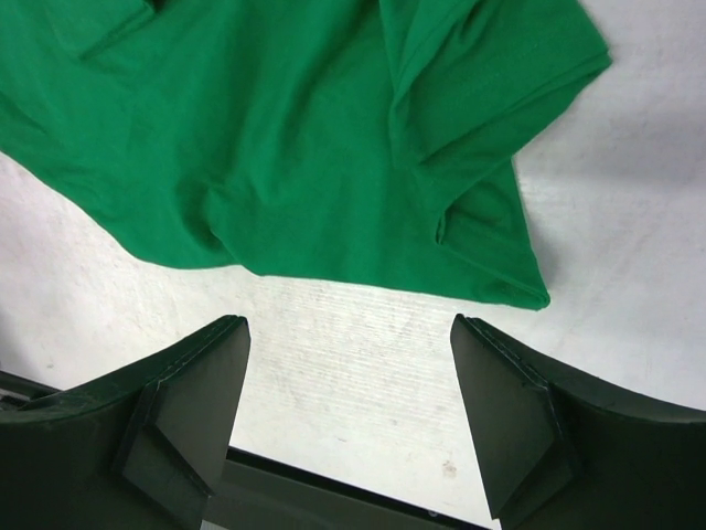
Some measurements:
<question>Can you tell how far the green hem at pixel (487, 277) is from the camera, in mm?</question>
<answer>About 224 mm from the camera.</answer>
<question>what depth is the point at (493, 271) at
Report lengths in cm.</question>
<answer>Around 21.0 cm.</answer>
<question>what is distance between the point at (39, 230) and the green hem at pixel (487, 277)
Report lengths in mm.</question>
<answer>Straight line: 373 mm.</answer>
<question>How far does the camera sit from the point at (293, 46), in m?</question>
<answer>It's 0.213 m away.</answer>
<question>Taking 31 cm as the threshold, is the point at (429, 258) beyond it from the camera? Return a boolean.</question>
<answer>False</answer>
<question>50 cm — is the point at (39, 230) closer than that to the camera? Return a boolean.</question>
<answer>True</answer>
